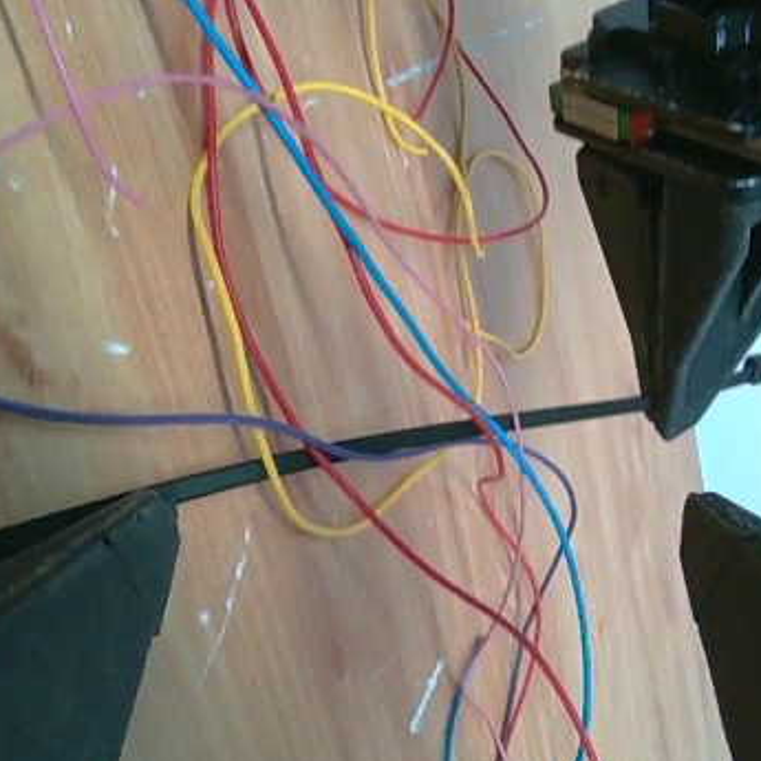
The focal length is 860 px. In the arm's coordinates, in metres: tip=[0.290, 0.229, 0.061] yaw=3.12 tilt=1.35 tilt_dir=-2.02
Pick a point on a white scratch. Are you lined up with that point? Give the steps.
White scratch: at (420, 713)
Spot straight below the gripper: (206, 519)
Gap right in the picture ≈ 0.090 m
Gap up in the picture ≈ -0.047 m
Picture right, in the arm's axes = (cos(yaw), sin(yaw)) = (cos(3.12), sin(3.12)) = (-1.000, 0.022)
Picture up, in the arm's axes = (-sin(yaw), cos(yaw)) = (-0.022, -1.000)
Move = gap right · picture right + gap up · picture up = 0.090 · (-1.000, 0.022) + (-0.047) · (-0.022, -1.000) = (-0.089, 0.049) m
New position = tip + move = (0.290, 0.229) + (-0.089, 0.049) = (0.201, 0.278) m
Length of the move = √((-0.089)² + 0.049²) = 0.102 m
Lined up (within 0.02 m)? 0.102 ≥ 0.02, so no
